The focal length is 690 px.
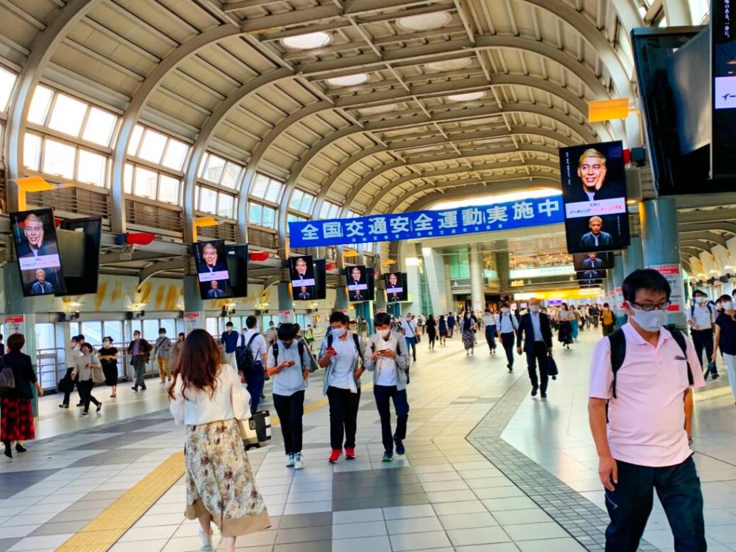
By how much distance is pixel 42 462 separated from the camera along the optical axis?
30.5 ft

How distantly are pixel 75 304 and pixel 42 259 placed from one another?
31.8 feet

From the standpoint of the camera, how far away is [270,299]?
123ft

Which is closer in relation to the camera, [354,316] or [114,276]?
[114,276]

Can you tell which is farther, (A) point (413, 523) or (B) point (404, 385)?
(B) point (404, 385)

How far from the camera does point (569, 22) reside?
17598mm

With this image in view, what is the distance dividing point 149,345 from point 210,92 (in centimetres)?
912

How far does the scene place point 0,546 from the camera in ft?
17.6

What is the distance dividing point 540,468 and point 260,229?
25757 mm

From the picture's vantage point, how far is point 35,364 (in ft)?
58.7

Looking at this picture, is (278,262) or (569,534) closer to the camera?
(569,534)

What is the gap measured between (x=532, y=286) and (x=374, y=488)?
60.5 m

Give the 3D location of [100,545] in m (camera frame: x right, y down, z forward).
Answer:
(-2.04, 2.05, 5.21)

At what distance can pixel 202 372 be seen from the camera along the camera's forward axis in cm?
460

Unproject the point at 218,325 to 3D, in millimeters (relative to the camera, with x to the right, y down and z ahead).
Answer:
(-7101, 2349, 32578)

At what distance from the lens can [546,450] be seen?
25.3 feet

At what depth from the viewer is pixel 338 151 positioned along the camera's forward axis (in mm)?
35503

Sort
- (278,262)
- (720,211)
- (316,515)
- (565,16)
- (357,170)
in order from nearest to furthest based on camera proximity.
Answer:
(316,515) < (565,16) < (720,211) < (278,262) < (357,170)

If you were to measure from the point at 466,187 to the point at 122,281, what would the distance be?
27.4m

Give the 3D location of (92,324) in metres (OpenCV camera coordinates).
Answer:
(-9.95, 1.76, 24.72)

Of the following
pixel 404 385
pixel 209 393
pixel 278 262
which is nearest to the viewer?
pixel 209 393

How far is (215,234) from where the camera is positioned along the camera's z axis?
2787 centimetres

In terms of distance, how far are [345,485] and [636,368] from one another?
4123 millimetres
